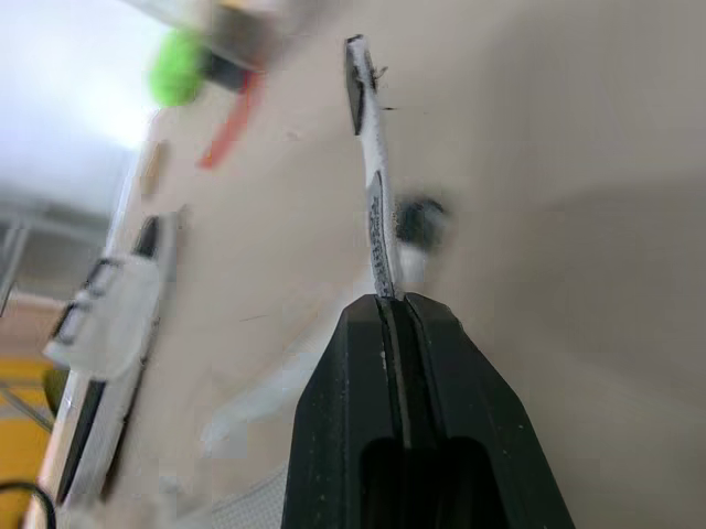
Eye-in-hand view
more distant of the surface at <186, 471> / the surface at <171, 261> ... The surface at <171, 261>.
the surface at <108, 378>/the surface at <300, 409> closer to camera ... The surface at <300, 409>.
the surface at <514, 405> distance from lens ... 0.063 meters.
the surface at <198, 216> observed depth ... 0.401 meters.
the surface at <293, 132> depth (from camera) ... 0.276 meters.
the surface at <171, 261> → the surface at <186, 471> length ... 0.204 meters.
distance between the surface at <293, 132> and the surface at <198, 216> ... 0.168 meters.
